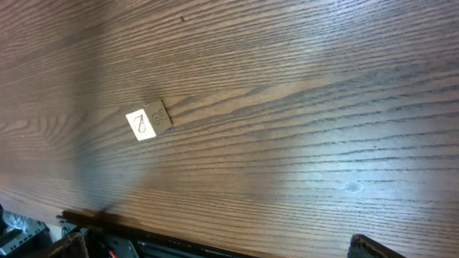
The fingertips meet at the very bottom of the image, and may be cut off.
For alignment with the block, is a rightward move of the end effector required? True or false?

False.

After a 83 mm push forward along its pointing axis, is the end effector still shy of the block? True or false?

True.

